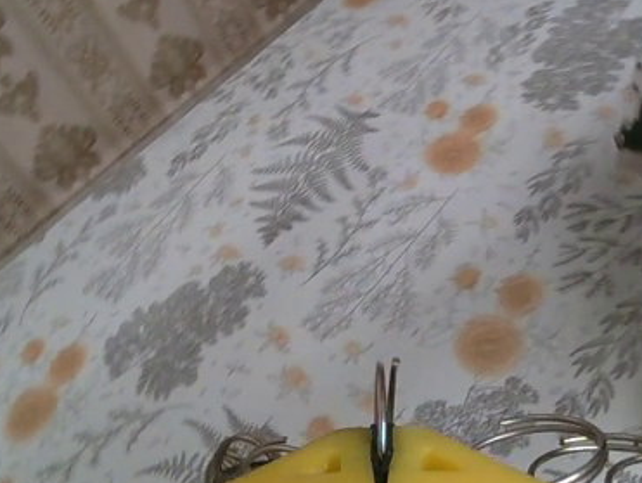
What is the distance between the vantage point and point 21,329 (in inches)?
21.89

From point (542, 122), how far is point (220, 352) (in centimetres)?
30.1

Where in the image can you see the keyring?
(622, 470)

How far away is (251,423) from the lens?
43.9 centimetres

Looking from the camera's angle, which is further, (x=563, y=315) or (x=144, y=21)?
(x=144, y=21)

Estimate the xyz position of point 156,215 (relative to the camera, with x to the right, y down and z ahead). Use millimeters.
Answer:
(-141, -23, 591)

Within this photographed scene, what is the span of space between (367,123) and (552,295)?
23.3cm

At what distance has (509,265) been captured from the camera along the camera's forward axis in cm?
44.9

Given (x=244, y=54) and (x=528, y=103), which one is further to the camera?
(x=244, y=54)

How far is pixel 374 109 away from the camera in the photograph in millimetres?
589

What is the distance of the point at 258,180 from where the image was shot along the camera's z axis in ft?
1.90

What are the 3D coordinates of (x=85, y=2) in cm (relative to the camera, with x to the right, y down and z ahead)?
(-20.8, -21.1, 60.1)

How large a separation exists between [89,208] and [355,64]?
0.917ft

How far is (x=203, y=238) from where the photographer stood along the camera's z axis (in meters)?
0.56

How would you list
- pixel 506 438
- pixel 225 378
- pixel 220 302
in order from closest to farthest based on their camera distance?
pixel 506 438 < pixel 225 378 < pixel 220 302

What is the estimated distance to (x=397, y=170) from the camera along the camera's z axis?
1.756ft

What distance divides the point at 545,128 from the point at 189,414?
13.20 inches

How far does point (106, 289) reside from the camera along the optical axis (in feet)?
1.82
